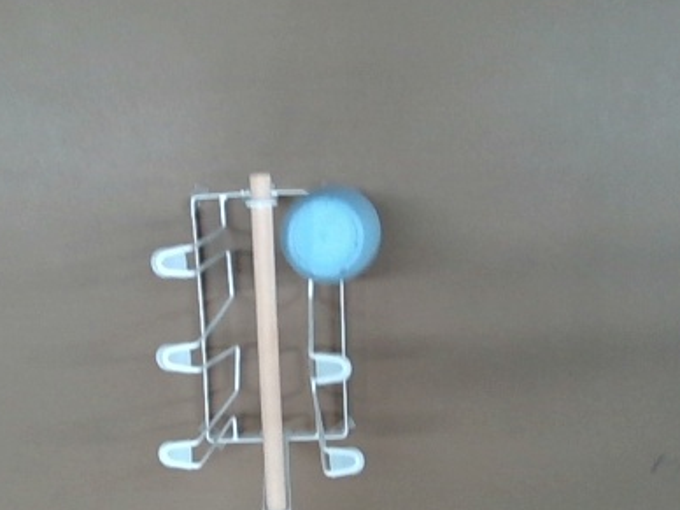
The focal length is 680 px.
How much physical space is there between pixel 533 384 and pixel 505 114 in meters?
0.246

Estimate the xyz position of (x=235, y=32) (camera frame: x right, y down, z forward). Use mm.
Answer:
(-90, -189, 593)

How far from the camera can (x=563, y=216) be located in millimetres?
633

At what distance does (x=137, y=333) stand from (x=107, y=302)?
1.57 inches

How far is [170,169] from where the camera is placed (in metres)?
0.601

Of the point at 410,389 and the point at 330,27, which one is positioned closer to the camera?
the point at 330,27

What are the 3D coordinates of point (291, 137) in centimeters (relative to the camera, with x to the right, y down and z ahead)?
(-4.4, -10.2, 60.6)

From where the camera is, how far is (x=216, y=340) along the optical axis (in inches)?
24.36

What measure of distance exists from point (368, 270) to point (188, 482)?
10.57 inches

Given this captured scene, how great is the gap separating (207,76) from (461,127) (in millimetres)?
225

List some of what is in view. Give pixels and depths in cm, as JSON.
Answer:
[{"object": "cup", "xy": [330, 233], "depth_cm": 45.5}]

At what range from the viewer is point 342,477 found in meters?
0.643

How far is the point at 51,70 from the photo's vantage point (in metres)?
0.584

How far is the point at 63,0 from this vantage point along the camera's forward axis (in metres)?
0.579

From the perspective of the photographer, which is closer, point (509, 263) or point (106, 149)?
point (106, 149)

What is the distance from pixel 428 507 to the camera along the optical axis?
653mm

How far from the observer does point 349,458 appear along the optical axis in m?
0.477
